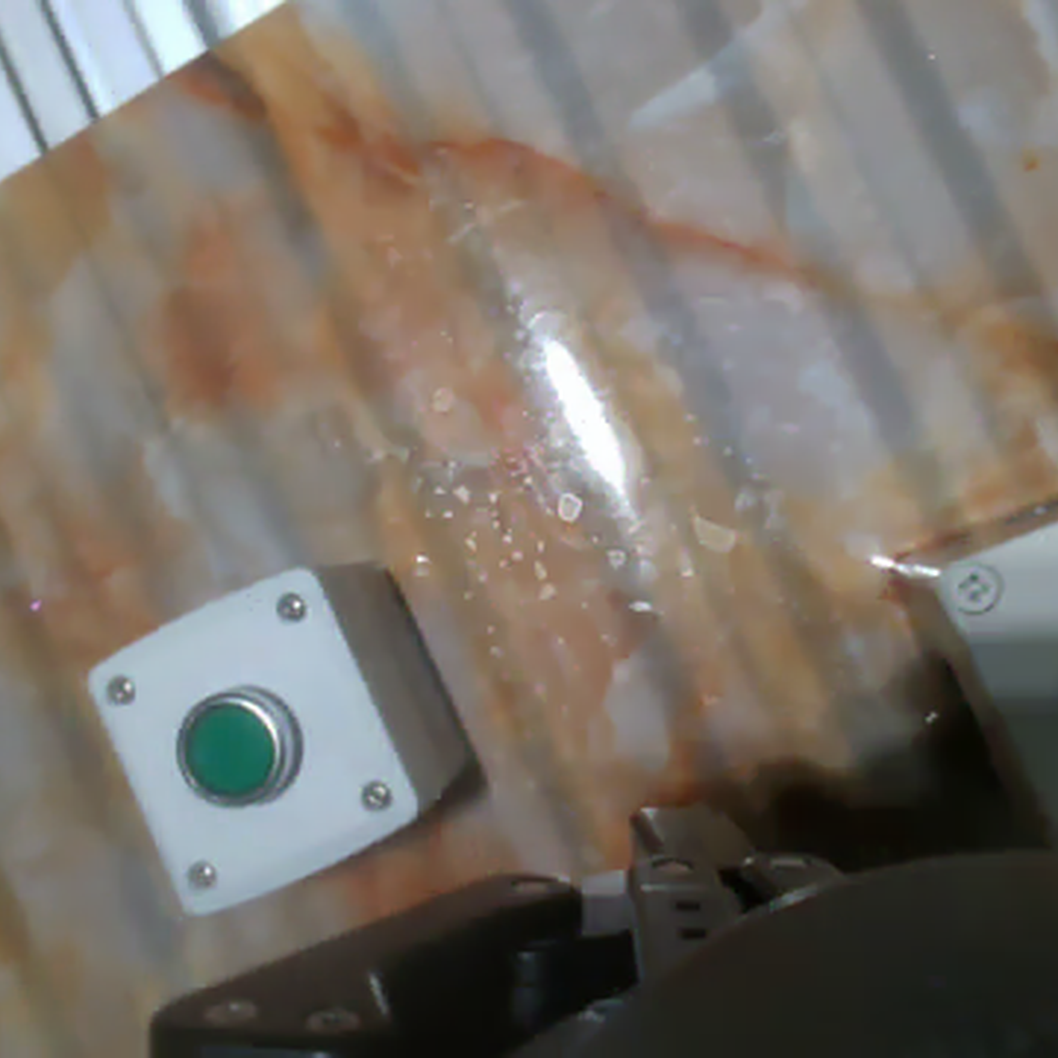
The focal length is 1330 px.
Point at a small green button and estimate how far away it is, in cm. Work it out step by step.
Pixel: (236, 733)
Edge pixels: (180, 747), (295, 747)
Size in the image = 295 − 180 = 115 px
Actual size ≈ 2.9 cm
Distance = focal length × actual size / size in the image = 1330 × 2.9 / 115 = 33.5 cm
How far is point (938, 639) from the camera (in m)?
0.344
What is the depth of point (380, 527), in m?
0.413
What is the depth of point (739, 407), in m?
0.392
